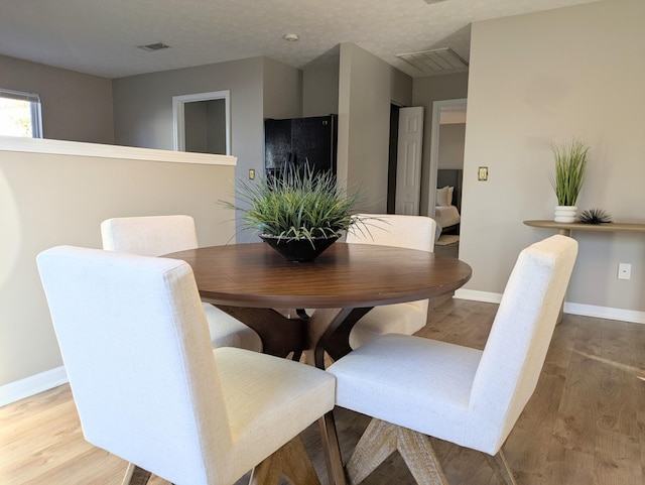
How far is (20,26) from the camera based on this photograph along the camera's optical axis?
13.9 ft

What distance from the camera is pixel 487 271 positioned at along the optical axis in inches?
154

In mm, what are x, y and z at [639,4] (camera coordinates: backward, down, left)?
(-3176, -1684, -2245)

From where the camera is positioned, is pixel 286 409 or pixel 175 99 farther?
pixel 175 99

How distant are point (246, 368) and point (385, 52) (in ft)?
14.0

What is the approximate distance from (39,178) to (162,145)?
158 inches

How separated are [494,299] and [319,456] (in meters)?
2.74

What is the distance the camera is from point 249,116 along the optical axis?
5.13 meters

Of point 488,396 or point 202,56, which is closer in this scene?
point 488,396

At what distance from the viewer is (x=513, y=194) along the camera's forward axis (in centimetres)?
374

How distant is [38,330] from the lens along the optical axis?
7.04 feet

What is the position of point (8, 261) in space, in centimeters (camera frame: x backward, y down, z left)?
(-201, 9, 141)

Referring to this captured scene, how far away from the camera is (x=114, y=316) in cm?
85

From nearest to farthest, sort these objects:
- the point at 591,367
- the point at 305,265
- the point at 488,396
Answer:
the point at 488,396 → the point at 305,265 → the point at 591,367

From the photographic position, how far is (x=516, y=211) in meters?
3.75

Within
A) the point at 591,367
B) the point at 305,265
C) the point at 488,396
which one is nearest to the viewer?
the point at 488,396

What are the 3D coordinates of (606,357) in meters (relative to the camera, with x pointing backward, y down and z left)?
(-2.63, 0.67, -1.66)

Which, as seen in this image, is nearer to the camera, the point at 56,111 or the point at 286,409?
the point at 286,409

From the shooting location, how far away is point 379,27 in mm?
3945

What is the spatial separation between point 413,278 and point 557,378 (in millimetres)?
1495

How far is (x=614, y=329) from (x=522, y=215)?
1082 mm

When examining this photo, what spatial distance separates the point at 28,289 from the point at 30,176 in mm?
526

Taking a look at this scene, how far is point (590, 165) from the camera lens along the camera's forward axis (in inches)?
134
